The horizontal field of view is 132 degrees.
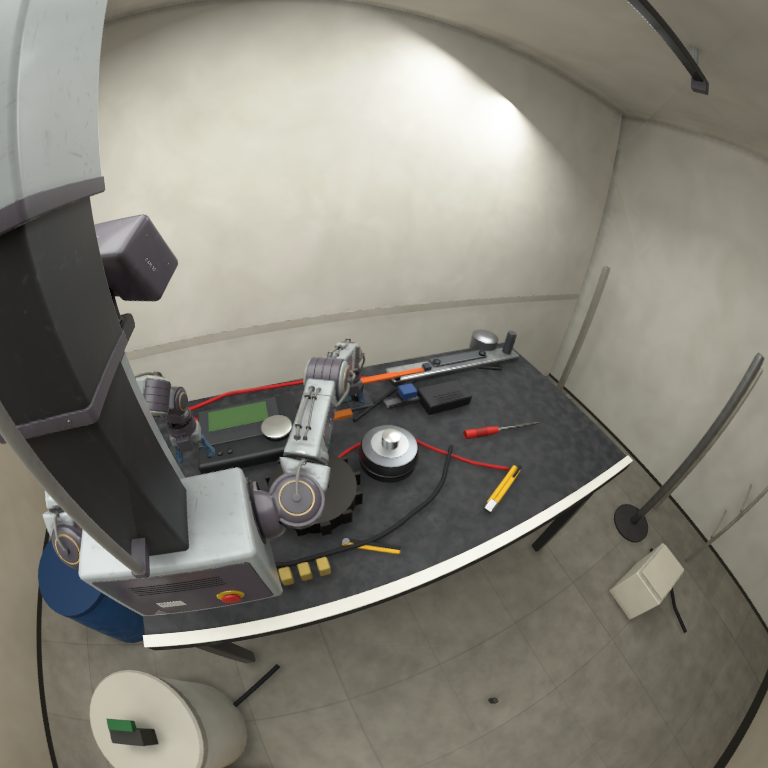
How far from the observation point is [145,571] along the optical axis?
0.912 ft

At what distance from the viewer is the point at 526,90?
1271 mm

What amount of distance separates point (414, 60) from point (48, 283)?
1.751 meters

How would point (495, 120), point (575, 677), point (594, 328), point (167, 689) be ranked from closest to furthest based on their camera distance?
point (167, 689) → point (575, 677) → point (495, 120) → point (594, 328)

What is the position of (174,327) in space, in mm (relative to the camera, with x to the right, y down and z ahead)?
(-1052, -284, 1438)

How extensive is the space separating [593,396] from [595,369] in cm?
25.3

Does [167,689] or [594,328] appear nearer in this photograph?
[167,689]

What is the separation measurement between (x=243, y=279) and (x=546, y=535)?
6.731 ft

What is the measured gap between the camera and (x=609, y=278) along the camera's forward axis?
7.316ft

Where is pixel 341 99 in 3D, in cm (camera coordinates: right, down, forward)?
(-18.7, -125.2, 109.0)

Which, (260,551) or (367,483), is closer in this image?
(260,551)

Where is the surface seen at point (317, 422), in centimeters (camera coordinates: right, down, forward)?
(-11.7, 6.8, 58.0)

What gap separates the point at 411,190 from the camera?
4.915 ft

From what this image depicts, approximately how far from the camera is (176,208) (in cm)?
111.7

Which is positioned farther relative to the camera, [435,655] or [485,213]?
[485,213]

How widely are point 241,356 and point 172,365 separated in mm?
396

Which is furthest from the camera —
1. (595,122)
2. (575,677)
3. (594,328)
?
(594,328)

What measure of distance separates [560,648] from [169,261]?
2.097 m

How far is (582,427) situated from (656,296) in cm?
156.4

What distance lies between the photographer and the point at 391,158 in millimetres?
1355

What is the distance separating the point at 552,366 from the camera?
10.054 feet

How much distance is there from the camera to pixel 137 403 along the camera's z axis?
0.315 m

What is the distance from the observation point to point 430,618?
1356mm
